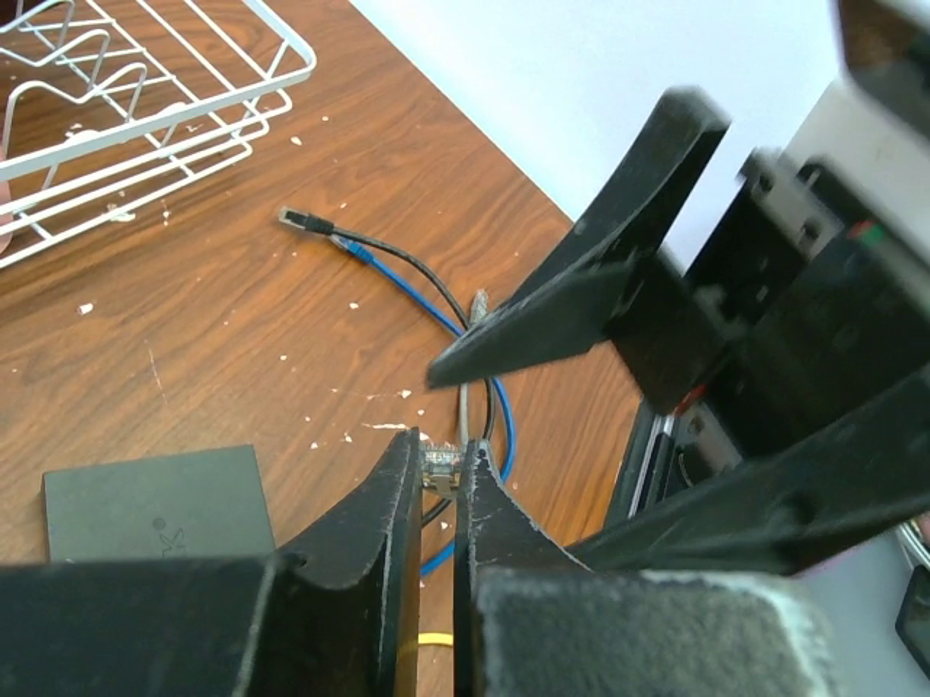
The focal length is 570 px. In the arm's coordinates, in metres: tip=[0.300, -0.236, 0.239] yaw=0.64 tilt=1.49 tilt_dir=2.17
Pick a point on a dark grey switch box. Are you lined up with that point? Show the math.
Dark grey switch box: pixel (192, 504)
Going straight down, the gripper lands at: (233, 611)
Error right in the image ~ -0.037 m
Error up in the image ~ 0.044 m
Image right, in the arm's axes = (cos(yaw), sin(yaw)) = (cos(0.64), sin(0.64)) = (0.802, 0.597)
Image up, in the arm's axes = (-sin(yaw), cos(yaw)) = (-0.597, 0.802)
Move = error right * image right + error up * image up = -0.037 * (0.802, 0.597) + 0.044 * (-0.597, 0.802) = (-0.056, 0.013) m
Goal = tip + move = (0.300, -0.236) + (-0.056, 0.013) = (0.244, -0.223) m
Length of the move = sqrt((-0.056)**2 + 0.013**2) = 0.057 m
Lined up (within 0.02 m)? 0.057 >= 0.02, so no
